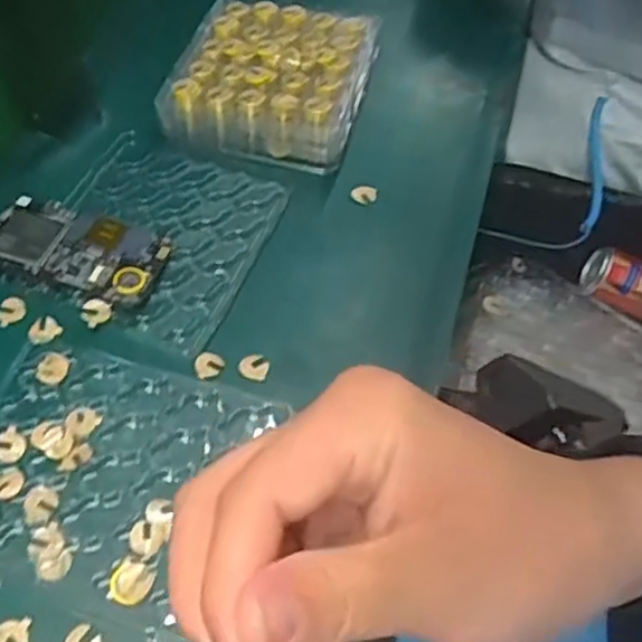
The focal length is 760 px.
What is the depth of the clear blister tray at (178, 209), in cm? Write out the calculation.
Opposite edges: (229, 167), (133, 335)
True size: about 13.4 cm
Size in the image = sqrt((229 - 133)^2 + (335 - 167)^2) = 193 px
Depth = focal length * true size / size in the image = 760 * 13.4 / 193 = 52.8 cm
